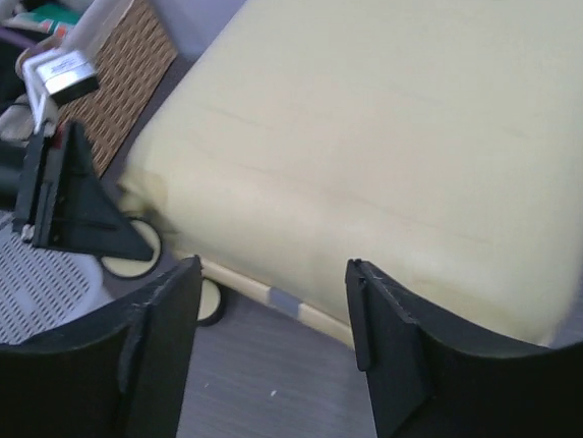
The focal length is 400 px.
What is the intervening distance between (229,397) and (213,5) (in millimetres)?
623

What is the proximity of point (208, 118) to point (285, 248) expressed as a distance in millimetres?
131

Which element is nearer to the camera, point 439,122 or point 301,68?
point 439,122

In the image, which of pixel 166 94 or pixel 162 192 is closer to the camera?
pixel 162 192

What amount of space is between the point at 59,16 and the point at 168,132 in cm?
57.3

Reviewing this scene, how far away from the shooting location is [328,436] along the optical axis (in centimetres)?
39.7

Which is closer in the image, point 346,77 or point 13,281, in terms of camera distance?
point 346,77

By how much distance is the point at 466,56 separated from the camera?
28.7cm

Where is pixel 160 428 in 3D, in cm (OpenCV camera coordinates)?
(-3.3, 5.2, 9.7)

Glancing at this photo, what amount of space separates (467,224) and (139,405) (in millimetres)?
197

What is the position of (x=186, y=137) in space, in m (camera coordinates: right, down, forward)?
(-0.083, -0.065, 0.313)

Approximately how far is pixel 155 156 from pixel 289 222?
13.3 centimetres

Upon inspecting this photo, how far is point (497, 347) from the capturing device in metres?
0.067

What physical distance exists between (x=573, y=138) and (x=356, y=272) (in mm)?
186

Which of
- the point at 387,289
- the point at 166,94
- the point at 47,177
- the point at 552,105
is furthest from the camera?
the point at 166,94

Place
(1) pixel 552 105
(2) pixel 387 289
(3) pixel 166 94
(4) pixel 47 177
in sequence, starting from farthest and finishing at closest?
(3) pixel 166 94 > (4) pixel 47 177 > (1) pixel 552 105 > (2) pixel 387 289

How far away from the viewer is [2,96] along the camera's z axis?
0.509 metres

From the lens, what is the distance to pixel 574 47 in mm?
271

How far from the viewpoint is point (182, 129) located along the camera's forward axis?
31.7 cm

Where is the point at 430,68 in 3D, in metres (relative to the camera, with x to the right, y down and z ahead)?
(0.101, -0.108, 0.289)

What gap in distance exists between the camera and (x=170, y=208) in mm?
300

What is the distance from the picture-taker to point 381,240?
23.3 centimetres

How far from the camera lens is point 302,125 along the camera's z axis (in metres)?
0.289
